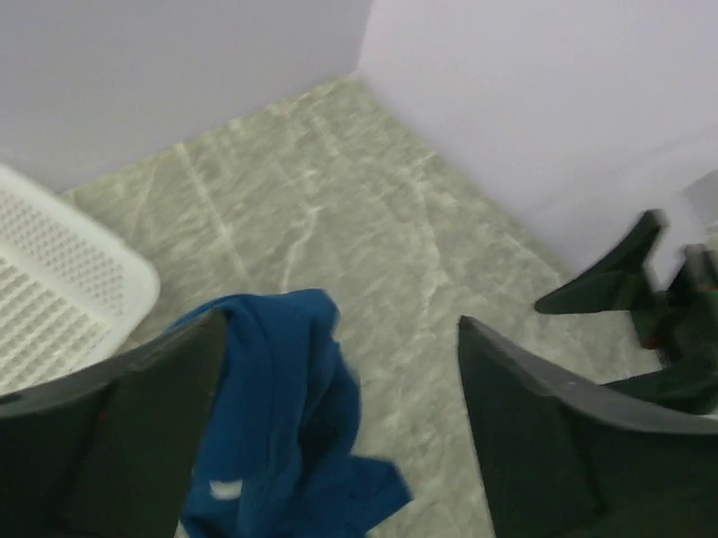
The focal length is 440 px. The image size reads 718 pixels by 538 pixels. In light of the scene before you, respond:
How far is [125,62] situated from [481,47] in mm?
456

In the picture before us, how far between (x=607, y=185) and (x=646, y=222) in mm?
303

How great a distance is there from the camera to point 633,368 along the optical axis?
0.601 metres

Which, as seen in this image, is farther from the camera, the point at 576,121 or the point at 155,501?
the point at 576,121

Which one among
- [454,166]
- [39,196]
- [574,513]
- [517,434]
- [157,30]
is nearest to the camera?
[574,513]

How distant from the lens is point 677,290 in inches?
12.26

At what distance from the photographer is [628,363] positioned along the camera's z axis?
60.2 cm

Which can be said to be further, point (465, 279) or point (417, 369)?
point (465, 279)

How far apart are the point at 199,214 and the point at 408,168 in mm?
323

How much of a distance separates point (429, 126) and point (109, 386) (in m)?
0.730

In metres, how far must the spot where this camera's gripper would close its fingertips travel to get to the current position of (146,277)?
0.293

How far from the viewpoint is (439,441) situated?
48.2 centimetres

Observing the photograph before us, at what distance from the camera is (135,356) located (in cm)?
10.2

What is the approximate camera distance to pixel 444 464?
0.471 m

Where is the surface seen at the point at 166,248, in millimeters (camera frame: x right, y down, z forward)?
(-225, -28, 517)

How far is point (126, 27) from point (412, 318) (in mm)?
445

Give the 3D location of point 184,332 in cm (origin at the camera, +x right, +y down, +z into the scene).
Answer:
(-4.8, 1.7, 12.2)

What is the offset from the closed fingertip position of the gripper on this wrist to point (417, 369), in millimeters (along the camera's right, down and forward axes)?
(77, 98, 370)

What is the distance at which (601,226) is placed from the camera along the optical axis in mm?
628

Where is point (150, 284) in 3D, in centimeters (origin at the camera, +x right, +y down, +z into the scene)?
(-17.9, 1.1, 38.0)

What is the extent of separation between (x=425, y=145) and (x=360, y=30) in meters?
0.218

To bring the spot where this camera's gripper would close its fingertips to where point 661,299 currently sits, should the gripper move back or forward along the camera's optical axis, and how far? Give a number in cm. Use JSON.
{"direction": "forward", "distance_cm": 17.1}

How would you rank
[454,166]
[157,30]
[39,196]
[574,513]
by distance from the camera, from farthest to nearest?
[454,166]
[157,30]
[39,196]
[574,513]

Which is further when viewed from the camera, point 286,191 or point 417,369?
point 286,191

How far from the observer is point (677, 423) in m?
0.062

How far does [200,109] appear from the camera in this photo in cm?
59.0

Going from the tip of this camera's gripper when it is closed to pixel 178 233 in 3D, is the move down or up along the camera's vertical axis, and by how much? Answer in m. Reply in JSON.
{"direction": "up", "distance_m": 0.064}
